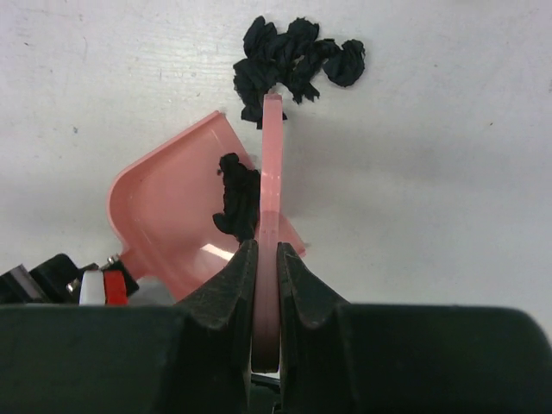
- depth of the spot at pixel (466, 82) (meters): 0.258
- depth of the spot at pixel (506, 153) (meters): 0.268
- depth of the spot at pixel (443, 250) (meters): 0.295
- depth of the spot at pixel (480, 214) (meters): 0.283
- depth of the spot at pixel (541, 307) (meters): 0.299
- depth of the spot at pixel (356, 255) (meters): 0.305
